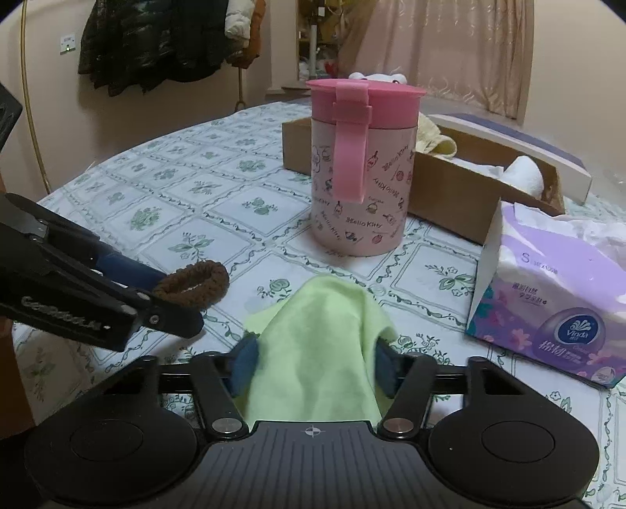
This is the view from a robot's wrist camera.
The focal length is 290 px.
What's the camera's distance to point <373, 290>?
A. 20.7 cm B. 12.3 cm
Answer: A
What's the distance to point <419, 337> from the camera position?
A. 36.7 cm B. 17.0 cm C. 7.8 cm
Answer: B
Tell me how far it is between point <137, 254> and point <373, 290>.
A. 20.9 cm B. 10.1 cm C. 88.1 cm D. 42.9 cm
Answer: A
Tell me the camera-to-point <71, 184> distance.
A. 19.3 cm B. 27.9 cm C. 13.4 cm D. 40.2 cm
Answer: D
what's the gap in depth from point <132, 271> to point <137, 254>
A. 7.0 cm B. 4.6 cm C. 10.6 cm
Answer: A
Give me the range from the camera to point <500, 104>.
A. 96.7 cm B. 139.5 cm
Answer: B
